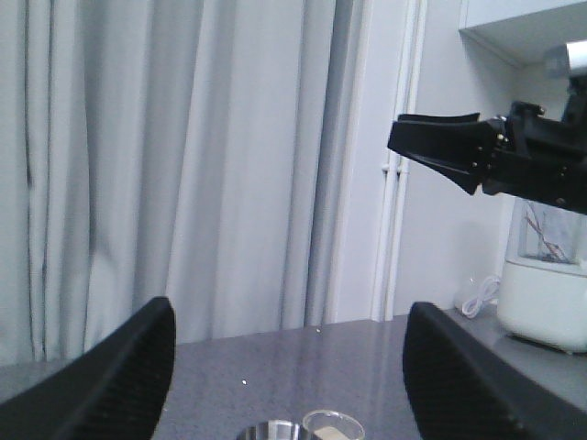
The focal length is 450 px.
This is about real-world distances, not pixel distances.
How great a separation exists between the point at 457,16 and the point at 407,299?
719mm

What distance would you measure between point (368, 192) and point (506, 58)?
0.64m

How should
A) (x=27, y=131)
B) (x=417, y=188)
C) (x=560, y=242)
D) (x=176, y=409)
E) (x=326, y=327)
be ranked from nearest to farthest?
(x=176, y=409), (x=27, y=131), (x=326, y=327), (x=560, y=242), (x=417, y=188)

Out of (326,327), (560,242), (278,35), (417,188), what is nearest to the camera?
(278,35)

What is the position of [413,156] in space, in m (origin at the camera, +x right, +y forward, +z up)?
(0.087, 0.331, 0.033)

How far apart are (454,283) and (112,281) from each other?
907 mm

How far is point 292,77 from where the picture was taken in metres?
0.82

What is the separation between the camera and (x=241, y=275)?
82.3cm

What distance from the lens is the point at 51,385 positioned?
7.1 centimetres

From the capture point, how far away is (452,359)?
0.09m

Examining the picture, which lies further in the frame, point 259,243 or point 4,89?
point 259,243

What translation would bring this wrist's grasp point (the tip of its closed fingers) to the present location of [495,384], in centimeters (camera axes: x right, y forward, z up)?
(3.5, -3.7, 0.1)

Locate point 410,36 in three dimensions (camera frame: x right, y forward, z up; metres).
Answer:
(0.265, 1.037, 0.377)

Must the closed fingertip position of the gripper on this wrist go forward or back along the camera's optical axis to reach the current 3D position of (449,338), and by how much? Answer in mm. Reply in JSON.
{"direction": "back", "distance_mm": 22}

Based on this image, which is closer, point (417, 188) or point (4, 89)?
point (4, 89)

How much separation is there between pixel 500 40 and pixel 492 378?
130.2 centimetres

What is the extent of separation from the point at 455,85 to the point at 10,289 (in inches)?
41.28

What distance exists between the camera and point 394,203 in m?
1.04

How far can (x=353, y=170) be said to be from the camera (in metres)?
0.98

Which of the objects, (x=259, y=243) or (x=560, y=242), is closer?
(x=259, y=243)

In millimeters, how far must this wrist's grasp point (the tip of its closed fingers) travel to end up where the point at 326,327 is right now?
839

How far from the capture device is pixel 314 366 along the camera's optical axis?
70.2 centimetres

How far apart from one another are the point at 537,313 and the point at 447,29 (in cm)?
69.5

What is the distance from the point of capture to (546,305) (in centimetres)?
94.2

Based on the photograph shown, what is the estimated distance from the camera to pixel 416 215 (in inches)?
43.83

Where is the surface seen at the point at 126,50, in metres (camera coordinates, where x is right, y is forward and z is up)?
(-0.241, 0.652, 0.216)

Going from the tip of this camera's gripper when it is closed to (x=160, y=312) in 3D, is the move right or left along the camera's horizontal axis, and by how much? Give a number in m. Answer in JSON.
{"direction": "left", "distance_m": 0.029}
